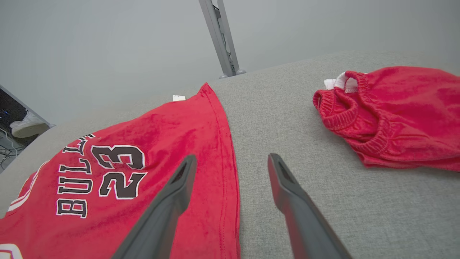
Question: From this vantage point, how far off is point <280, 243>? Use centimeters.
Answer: In this image, the depth of point <280, 243> is roughly 16.1 centimeters.

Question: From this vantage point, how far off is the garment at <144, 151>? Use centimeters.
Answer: In this image, the depth of the garment at <144, 151> is roughly 25.8 centimeters.

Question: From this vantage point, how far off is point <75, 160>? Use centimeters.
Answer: In this image, the depth of point <75, 160> is roughly 26.6 centimeters.

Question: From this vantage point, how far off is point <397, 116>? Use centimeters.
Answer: In this image, the depth of point <397, 116> is roughly 17.8 centimeters.

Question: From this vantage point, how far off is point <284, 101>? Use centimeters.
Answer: In this image, the depth of point <284, 101> is roughly 28.0 centimeters.

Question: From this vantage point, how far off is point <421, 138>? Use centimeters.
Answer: In this image, the depth of point <421, 138> is roughly 14.8 centimeters.

